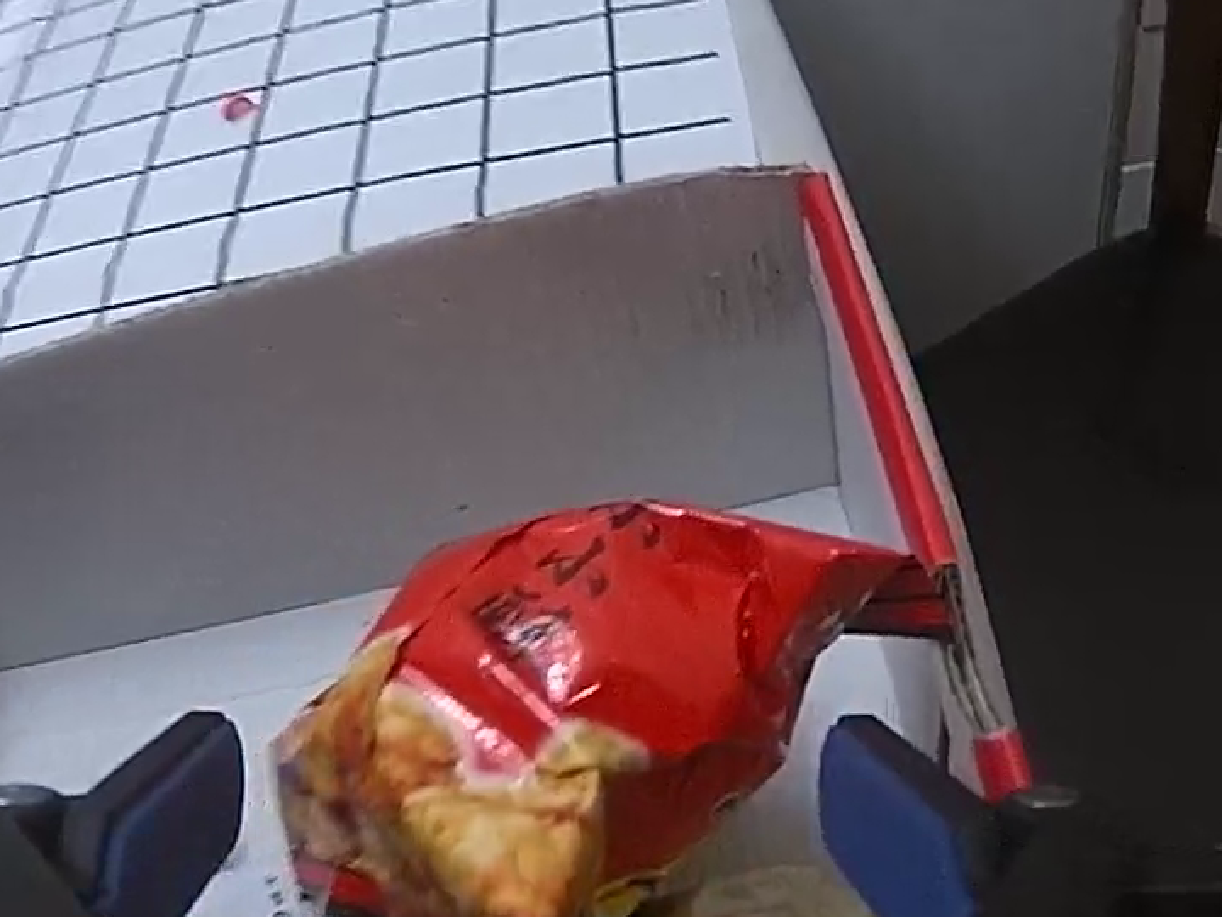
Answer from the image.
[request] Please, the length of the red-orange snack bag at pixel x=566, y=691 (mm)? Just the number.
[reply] 74
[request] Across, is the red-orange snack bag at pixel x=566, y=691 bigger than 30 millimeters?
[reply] yes
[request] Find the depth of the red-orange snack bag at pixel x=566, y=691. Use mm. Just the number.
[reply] 157
